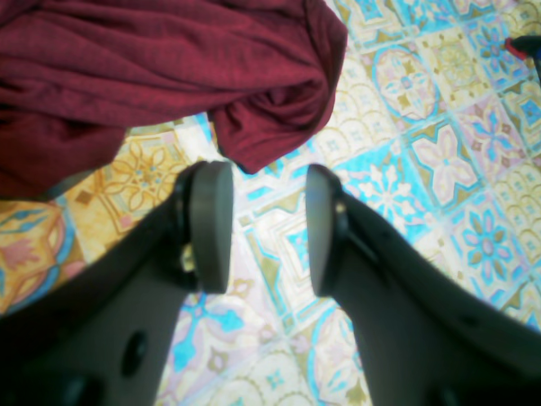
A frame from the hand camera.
Question: Please tell me whether the surface at <235, 362> or the surface at <242, 16> is farther from the camera.
Answer: the surface at <242, 16>

Question: whether the surface at <241, 272> is farther from the viewer than the surface at <406, 353>
Answer: yes

Question: How far is the surface at <40, 90> from where the picture was taken?
Answer: ~163 mm

Question: What distance separates the surface at <332, 247> from the camera?
Answer: ~85 mm

